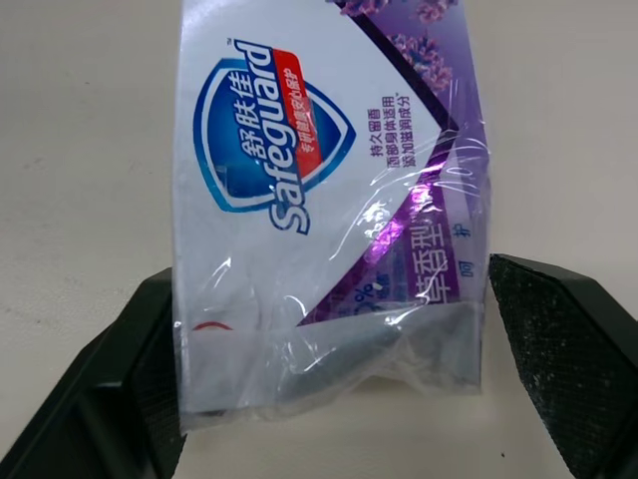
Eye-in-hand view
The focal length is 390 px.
Tell me the distance from the viewpoint to pixel x=475, y=368. I need it in cm. Leave out the unit.
7.6
Distance of pixel x=333, y=273 from the lens (cm)? Leave out the unit.
7.1
Please report the distance between the lens and pixel x=378, y=34. I need it in cm. Leave out the unit.
8.7
Pixel x=361, y=27 is how far from the camera (cm)? Leave out the unit.
8.7
Give an estimate of the distance between pixel x=524, y=350 and pixel x=361, y=27. I need it in cm. Leave out the unit.
8.0
how far away is pixel x=333, y=273 from pixel x=373, y=239
I need it in cm. Leave out the unit.
1.0
